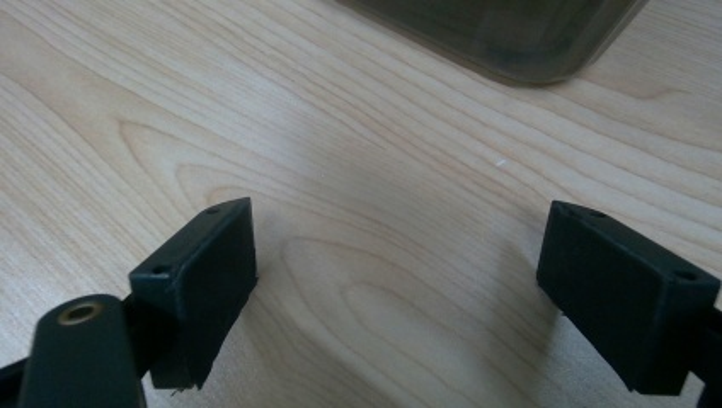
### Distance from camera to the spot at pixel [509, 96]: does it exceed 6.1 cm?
yes

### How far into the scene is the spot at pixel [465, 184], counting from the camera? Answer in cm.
approximately 11.5 cm

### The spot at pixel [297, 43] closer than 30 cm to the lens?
yes

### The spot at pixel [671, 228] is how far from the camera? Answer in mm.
approximately 108 mm

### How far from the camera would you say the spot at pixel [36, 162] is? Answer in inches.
approximately 4.7 in

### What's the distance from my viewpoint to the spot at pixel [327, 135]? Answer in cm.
approximately 12.4 cm

